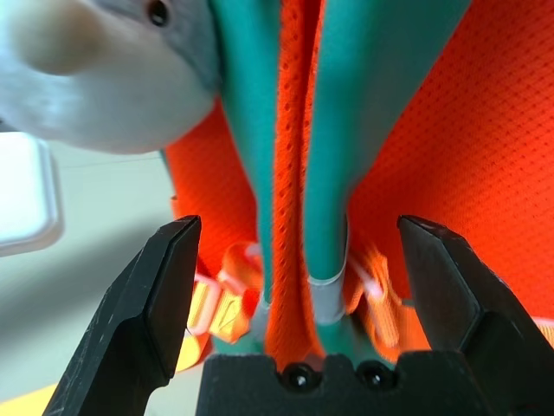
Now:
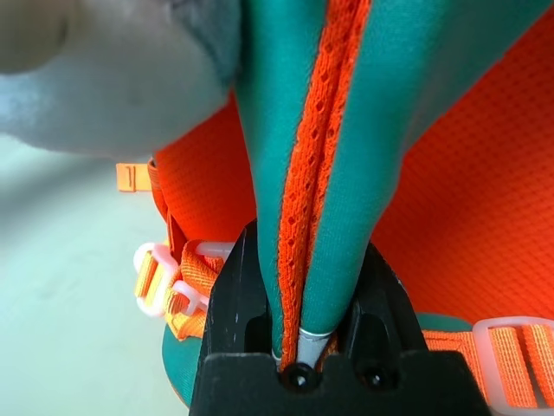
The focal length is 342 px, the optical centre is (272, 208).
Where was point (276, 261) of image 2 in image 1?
moved
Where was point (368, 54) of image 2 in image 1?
moved
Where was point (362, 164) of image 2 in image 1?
moved
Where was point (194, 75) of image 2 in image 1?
moved
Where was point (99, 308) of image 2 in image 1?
out of view
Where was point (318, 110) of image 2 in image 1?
moved
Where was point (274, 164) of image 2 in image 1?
moved
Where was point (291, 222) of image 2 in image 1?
moved
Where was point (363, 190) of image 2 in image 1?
moved
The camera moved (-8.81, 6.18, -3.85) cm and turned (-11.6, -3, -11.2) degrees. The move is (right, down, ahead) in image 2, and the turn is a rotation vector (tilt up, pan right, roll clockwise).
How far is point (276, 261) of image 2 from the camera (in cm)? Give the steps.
In image 1: it moved, so can't triangulate
Estimated depth ≈ 7.3 cm
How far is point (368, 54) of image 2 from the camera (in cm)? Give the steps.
In image 1: it moved, so can't triangulate
Estimated depth ≈ 5.2 cm
